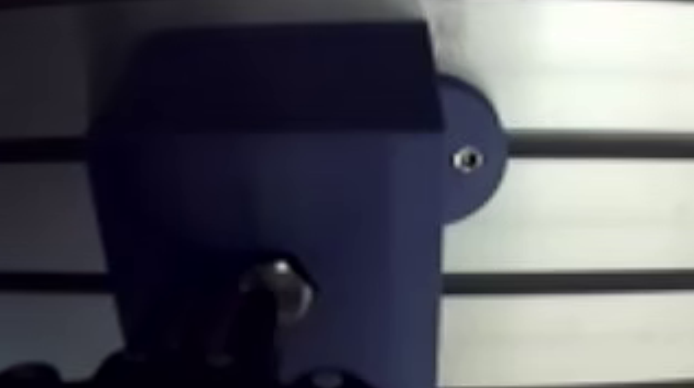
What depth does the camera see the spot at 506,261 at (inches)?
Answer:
Estimated at 10.3 inches.
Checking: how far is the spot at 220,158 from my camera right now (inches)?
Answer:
Maybe 6.7 inches.
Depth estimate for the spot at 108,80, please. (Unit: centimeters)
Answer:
Maybe 23.5 centimeters.
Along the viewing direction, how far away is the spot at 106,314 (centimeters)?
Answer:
It's about 28.1 centimeters away.
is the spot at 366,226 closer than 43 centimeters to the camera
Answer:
yes
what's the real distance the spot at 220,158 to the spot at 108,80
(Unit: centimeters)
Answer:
I get 8.3 centimeters.
